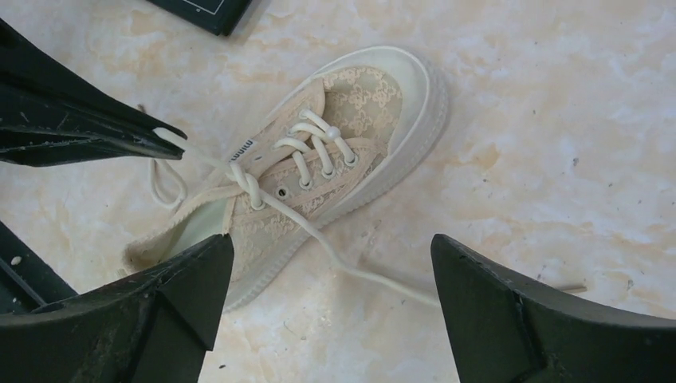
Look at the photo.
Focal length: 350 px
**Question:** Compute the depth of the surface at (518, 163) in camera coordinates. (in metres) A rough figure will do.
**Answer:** 0.24 metres

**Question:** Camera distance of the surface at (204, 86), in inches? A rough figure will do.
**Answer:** 12 inches

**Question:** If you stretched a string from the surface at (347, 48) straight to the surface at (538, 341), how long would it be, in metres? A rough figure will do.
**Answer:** 0.27 metres

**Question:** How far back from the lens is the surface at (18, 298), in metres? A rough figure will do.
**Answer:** 0.32 metres

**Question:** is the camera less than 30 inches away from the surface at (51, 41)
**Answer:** Yes

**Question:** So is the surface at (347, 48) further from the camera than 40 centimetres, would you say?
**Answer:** No

